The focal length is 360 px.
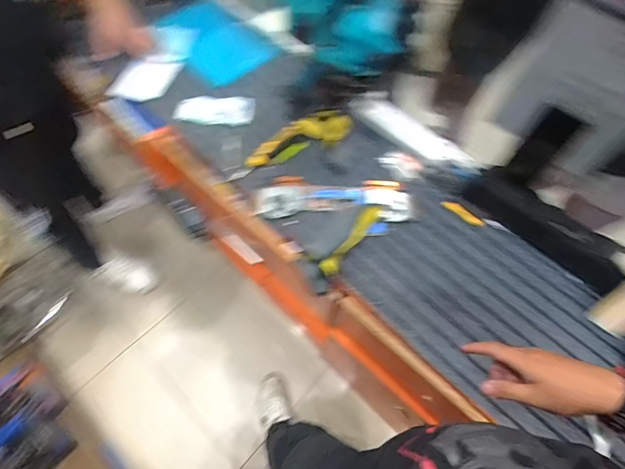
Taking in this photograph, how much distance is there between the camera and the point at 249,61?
3.395 feet

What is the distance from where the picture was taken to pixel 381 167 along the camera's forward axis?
0.886 meters

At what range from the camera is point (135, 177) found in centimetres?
151.0

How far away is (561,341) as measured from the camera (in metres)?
0.705

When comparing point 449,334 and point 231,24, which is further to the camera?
point 231,24

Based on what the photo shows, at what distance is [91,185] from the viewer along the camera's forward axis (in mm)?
1508

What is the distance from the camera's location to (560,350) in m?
0.700

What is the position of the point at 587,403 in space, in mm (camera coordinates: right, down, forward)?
(295, 182, 387)

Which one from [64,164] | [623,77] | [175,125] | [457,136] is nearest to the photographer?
[623,77]

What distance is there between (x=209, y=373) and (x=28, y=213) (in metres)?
0.831

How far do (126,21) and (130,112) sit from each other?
9.02 inches

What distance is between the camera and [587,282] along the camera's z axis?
752 millimetres

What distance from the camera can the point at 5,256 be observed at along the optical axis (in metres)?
1.106

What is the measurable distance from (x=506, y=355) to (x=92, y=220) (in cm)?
149.7

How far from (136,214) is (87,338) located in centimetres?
52.1

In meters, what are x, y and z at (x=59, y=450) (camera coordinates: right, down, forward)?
(-0.766, 0.655, 1.093)

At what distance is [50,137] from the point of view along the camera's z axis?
127.7 centimetres

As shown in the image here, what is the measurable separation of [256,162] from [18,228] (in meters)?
0.849

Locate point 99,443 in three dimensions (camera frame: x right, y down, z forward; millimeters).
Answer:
(-694, 683, 1176)

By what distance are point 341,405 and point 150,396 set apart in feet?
2.297

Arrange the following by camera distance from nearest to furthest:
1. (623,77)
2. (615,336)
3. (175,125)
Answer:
(623,77)
(615,336)
(175,125)

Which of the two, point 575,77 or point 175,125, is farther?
point 175,125

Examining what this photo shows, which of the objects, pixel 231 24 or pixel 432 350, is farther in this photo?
pixel 231 24
